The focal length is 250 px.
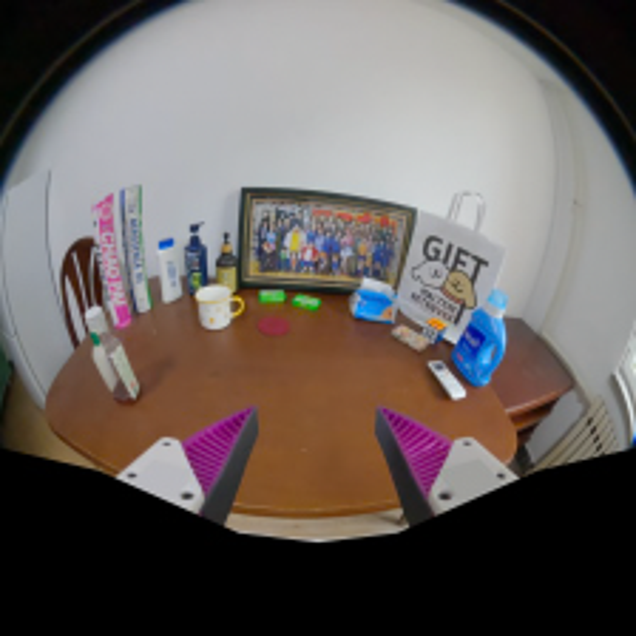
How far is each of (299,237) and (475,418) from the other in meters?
0.73

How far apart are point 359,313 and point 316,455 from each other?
45.1cm

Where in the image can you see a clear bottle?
(114, 356)

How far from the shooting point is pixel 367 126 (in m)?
0.66

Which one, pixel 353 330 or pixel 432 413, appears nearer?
pixel 432 413

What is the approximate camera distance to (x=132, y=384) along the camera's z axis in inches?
14.35

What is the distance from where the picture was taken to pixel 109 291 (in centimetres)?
47.8

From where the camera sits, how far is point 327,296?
84.2 cm

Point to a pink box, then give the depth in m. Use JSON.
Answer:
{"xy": [114, 251], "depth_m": 0.456}

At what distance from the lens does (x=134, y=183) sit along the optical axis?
0.63 m

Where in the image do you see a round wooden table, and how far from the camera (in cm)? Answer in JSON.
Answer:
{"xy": [285, 413], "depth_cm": 43.2}

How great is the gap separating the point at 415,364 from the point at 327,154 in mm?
712

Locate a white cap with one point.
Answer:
(95, 316)

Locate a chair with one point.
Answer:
(83, 276)

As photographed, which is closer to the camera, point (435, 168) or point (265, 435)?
point (265, 435)

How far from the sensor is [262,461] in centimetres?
34.1

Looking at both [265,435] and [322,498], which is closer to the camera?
[322,498]

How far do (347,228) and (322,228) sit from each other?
86mm

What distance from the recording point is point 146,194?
670mm

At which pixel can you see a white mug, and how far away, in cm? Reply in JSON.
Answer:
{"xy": [214, 305], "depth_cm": 57.0}

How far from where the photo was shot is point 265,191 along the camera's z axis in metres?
0.70

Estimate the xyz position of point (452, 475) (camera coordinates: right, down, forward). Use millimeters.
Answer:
(50, 59, 67)

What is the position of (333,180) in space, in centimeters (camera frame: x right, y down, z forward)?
(4.8, -46.6, 75.8)
